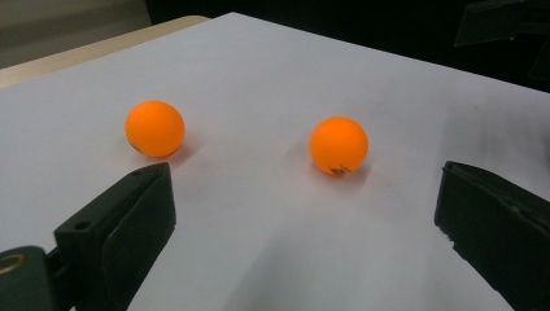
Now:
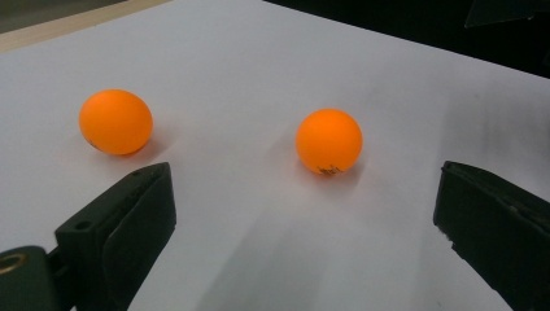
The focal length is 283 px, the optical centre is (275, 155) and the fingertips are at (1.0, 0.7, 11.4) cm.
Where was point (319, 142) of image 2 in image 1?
[330, 145]
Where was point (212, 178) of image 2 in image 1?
[235, 178]
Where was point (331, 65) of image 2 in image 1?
[340, 80]
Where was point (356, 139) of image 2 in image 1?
[363, 143]
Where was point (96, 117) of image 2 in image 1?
[138, 124]
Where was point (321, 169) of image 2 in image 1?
[331, 168]
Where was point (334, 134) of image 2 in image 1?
[343, 138]
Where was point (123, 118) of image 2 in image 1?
[162, 125]
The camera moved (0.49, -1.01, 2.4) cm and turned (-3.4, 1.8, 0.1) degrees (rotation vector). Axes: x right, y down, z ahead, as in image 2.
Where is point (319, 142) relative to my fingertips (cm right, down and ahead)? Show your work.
In image 1: (330, 145)
Lens distortion: small
With the camera's turn undone = (330, 145) rotated by (3.4, -1.8, -0.1) degrees = (321, 128)
Disparity in y = 128 − 142 = -14 px
Pixels from centre = 128 − 155 = -27 px
Depth = (focal length × move down − pixels from centre × move ahead) ÷ disparity = (283 × (-1.01) − (-27) × 2.4) ÷ (-14) = (-285.83 − (-64.8)) ÷ (-14) = -221.03 ÷ (-14) = 15.8 cm
Right of the camera = (x − centre x) × depth ÷ focal length = (319 − 275) × 15.8 ÷ 283 = 2.5 cm
Down from the camera = (y − centre y) × depth ÷ focal length = (142 − 155) × 15.8 ÷ 283 = -0.7 cm
Offset = (right, down, depth) − fingertips = (2.5, -0.7, 15.8) − (1.0, 0.7, 11.4) = (1.5, -1.4, 4.4) cm
Would the fingertips close on that exact spot? no
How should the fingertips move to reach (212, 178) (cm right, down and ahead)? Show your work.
In image 1: (235, 178)
Lens distortion: small
With the camera's turn undone = (235, 178) rotated by (3.4, -1.8, -0.1) degrees = (226, 161)
Disparity in y = 161 − 178 = -17 px
Pixels from centre = 161 − 155 = 6 px
Depth = (focal length × move down − pixels from centre × move ahead) ÷ disparity = (283 × (-1.01) − 6 × 2.4) ÷ (-17) = (-285.83 − 14.4) ÷ (-17) = -300.23 ÷ (-17) = 17.7 cm
Right of the camera = (x − centre x) × depth ÷ focal length = (212 − 275) × 17.7 ÷ 283 = -3.9 cm
Down from the camera = (y − centre y) × depth ÷ focal length = (178 − 155) × 17.7 ÷ 283 = 1.4 cm
Offset = (right, down, depth) − fingertips = (-3.9, 1.4, 17.7) − (1.0, 0.7, 11.4) = (-4.9, 0.7, 6.3) cm
Would the fingertips close on that exact spot? no
